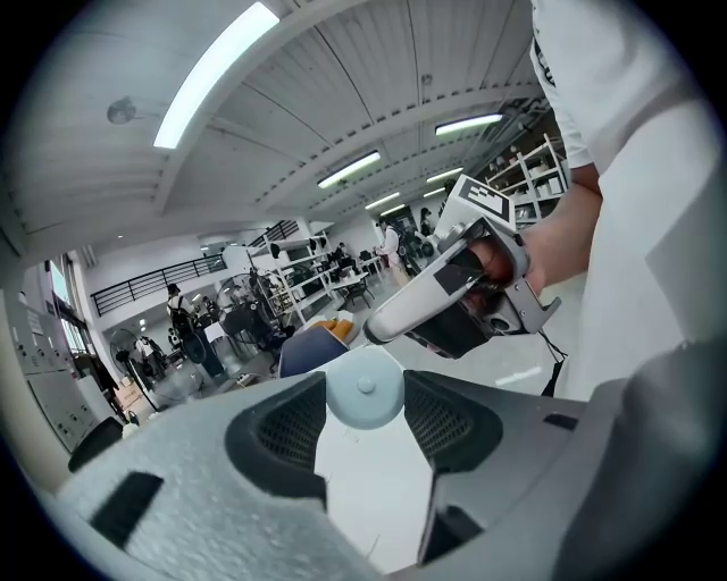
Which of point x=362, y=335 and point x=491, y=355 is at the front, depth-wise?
point x=491, y=355
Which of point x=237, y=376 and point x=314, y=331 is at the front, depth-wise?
point x=314, y=331
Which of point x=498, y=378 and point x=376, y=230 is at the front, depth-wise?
point x=498, y=378
